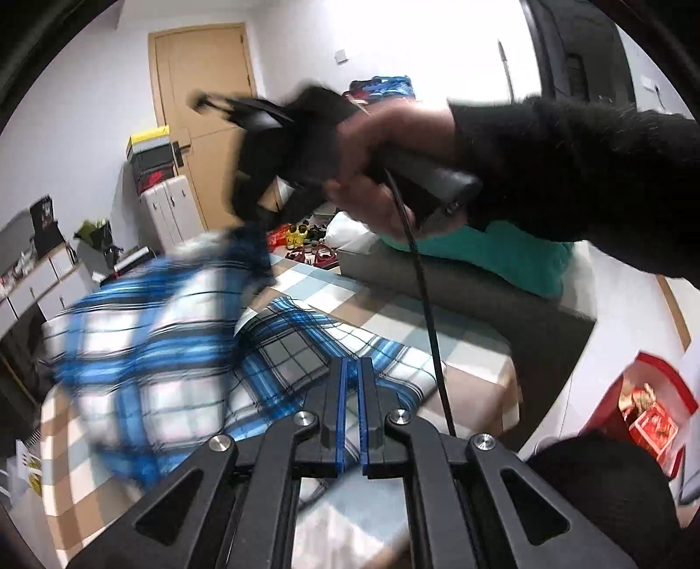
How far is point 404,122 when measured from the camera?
7.60 inches

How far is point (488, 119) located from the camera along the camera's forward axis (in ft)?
0.560

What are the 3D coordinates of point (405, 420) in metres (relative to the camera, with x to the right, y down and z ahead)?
(0.019, 0.041, 0.082)

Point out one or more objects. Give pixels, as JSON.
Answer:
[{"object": "wooden door", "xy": [208, 69]}, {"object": "grey sofa", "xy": [460, 298]}, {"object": "teal cushion", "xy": [516, 254]}, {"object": "red bag", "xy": [643, 407]}]

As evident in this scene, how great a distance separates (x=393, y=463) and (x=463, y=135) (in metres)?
0.232

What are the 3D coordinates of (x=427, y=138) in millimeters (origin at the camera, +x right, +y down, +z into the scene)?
(67, -136, 193)

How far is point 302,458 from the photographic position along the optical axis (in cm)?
7.1

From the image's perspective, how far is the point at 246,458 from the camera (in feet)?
0.220

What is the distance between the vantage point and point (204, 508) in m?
0.043

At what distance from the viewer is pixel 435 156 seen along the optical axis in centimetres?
19.8

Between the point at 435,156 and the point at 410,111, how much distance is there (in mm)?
47

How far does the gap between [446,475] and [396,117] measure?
0.805 ft

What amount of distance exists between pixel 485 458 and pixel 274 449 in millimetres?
62

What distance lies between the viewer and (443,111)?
182 millimetres

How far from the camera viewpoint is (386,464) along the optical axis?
70mm
